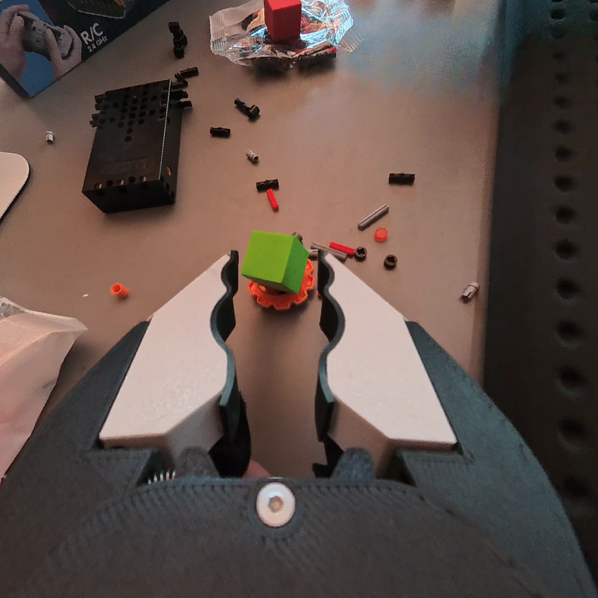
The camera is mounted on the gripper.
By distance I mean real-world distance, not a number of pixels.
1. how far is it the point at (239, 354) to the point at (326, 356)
106 millimetres
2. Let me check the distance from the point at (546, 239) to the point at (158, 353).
191 millimetres
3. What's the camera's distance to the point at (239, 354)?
178 millimetres
